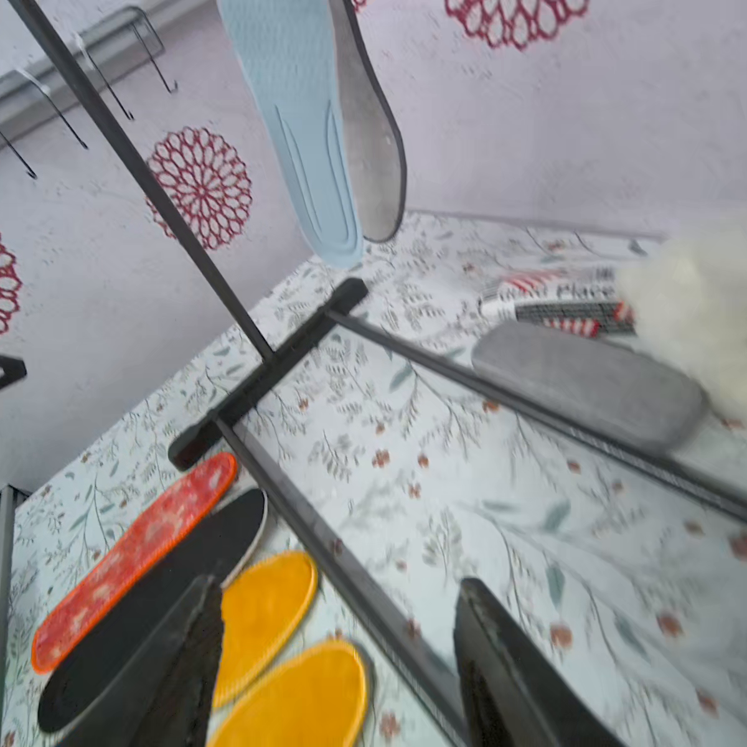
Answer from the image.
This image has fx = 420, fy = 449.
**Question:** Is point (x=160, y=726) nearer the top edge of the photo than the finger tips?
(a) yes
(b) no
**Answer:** (b) no

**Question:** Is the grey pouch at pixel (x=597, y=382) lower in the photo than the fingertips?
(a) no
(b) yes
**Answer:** (a) no

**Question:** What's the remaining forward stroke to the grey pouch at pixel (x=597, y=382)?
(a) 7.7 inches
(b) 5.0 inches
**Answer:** (a) 7.7 inches

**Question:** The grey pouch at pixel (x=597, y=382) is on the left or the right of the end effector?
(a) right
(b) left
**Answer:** (a) right

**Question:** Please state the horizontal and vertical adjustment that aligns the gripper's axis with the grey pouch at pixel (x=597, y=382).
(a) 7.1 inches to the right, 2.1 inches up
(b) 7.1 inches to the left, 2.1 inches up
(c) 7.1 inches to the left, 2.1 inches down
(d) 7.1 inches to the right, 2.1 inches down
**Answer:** (d) 7.1 inches to the right, 2.1 inches down

